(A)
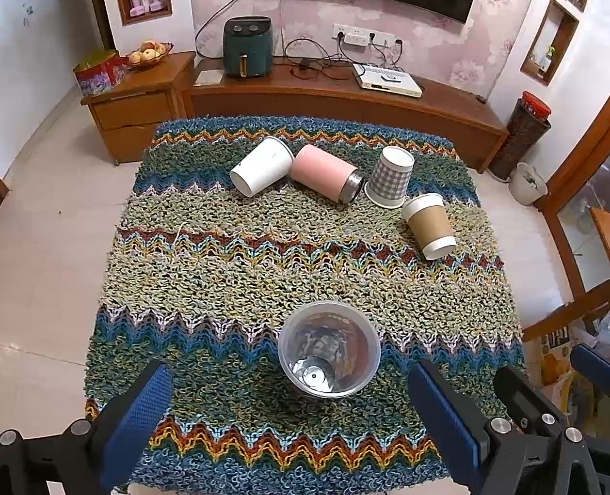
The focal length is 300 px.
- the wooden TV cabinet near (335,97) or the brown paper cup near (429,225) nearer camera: brown paper cup
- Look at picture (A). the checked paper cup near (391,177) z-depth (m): 0.430
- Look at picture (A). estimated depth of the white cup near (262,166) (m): 0.426
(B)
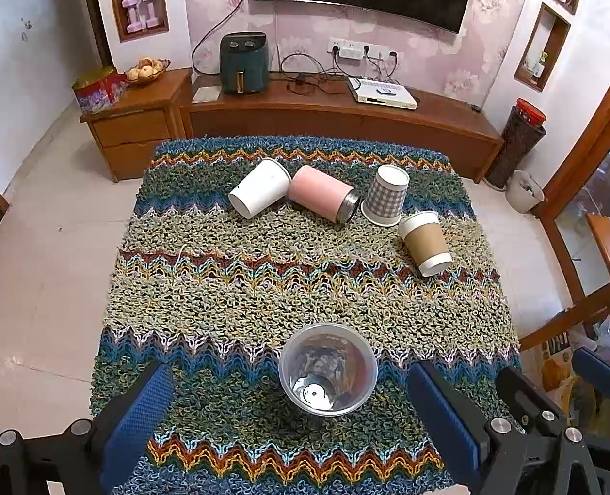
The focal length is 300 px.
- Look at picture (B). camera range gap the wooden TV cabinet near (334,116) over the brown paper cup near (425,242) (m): 0.896
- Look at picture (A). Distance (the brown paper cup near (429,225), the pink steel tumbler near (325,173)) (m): 0.168
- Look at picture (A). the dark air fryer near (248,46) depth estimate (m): 1.078
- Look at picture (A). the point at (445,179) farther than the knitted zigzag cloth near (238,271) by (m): 0.146
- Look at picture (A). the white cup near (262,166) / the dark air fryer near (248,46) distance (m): 1.025
